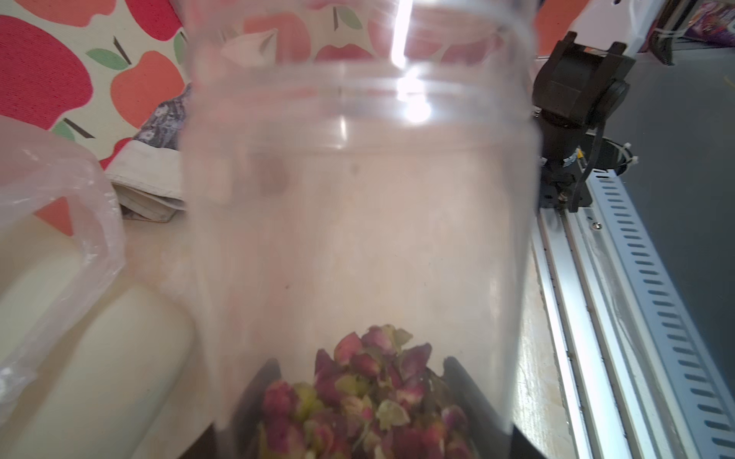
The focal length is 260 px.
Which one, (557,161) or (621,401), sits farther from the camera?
(557,161)

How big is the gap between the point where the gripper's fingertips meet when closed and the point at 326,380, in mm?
158

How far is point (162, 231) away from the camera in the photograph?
0.426m

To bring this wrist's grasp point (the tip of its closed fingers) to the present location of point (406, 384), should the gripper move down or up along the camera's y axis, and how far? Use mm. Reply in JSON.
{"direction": "down", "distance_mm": 69}

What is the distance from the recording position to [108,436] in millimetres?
208

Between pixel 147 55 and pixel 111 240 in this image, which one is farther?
pixel 147 55

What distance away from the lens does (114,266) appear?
192 millimetres

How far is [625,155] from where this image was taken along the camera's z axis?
373 mm

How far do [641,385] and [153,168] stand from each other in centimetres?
65.4

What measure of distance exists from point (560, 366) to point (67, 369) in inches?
16.01

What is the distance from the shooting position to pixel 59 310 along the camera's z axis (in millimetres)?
158

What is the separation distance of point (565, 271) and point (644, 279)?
0.076 metres

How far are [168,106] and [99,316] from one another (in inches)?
16.52

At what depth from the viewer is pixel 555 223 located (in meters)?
0.340

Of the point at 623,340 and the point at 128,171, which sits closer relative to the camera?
the point at 623,340

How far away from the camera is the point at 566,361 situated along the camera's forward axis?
25.6cm

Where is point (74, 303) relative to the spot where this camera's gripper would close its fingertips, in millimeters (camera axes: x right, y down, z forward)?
(-184, -3, 68)

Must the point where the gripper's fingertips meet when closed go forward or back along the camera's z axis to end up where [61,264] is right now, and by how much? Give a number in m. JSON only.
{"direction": "forward", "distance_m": 0.060}

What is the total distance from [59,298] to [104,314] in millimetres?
58

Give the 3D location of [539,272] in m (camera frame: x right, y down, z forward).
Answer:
(0.211, 0.053, 0.306)

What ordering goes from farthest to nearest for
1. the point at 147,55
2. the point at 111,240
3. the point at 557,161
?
the point at 147,55, the point at 557,161, the point at 111,240

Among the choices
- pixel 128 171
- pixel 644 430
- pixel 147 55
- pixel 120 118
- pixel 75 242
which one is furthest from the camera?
pixel 147 55

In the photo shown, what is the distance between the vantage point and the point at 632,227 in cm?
32.0

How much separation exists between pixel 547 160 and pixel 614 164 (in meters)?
0.104

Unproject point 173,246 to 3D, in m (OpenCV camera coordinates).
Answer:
(-0.298, 0.032, 0.405)

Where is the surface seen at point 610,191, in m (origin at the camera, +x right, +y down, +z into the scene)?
(0.342, -0.043, 0.353)

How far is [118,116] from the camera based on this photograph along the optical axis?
0.521m
